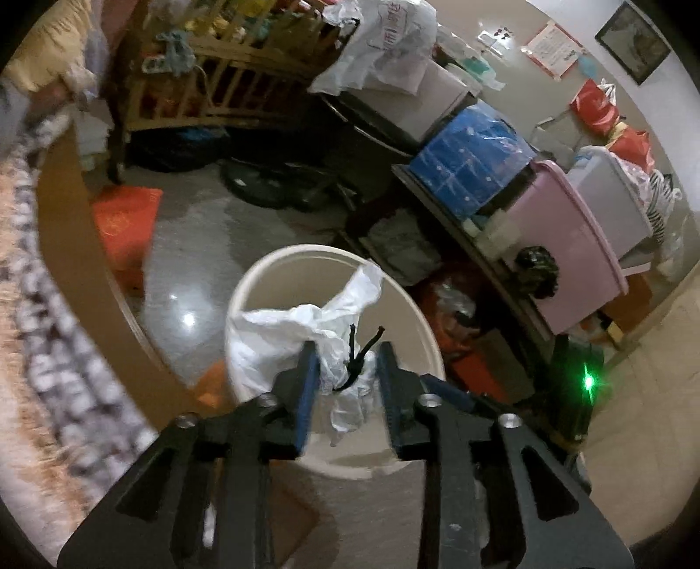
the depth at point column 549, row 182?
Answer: Around 27.4 inches.
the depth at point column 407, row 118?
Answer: Around 35.9 inches.
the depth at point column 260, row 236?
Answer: Around 36.6 inches.
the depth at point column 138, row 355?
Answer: Around 5.9 inches.
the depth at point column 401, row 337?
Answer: Around 14.9 inches.
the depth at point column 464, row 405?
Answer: Around 8.3 inches.
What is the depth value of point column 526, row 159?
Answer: It's 26.1 inches away.
